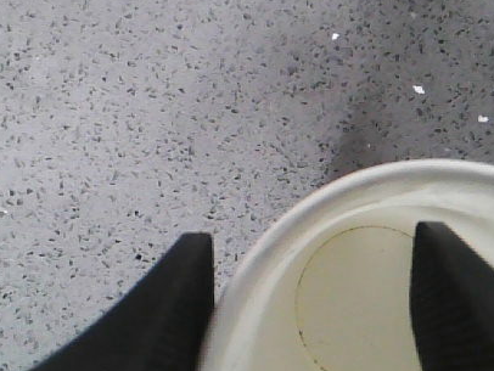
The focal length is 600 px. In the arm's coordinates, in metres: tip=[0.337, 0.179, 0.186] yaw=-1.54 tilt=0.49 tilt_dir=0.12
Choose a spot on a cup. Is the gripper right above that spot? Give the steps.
Cup: at (308, 353)
Where the gripper would land: (316, 261)
Gap right in the picture ≈ -0.003 m
Gap up in the picture ≈ -0.044 m
Picture right, in the arm's axes = (cos(yaw), sin(yaw)) = (cos(-1.54), sin(-1.54)) = (0.031, -1.000)
Picture up, in the arm's axes = (-sin(yaw), cos(yaw)) = (1.000, 0.031)
Move = gap right × picture right + gap up × picture up = -0.003 × (0.031, -1.000) + (-0.044) × (1.000, 0.031) = (-0.044, 0.002) m
New position = tip + move = (0.337, 0.179) + (-0.044, 0.002) = (0.293, 0.181) m
Distance to move = √((-0.044)² + 0.002²) = 0.044 m
Lined up (within 0.02 m)? 0.044 ≥ 0.02, so no
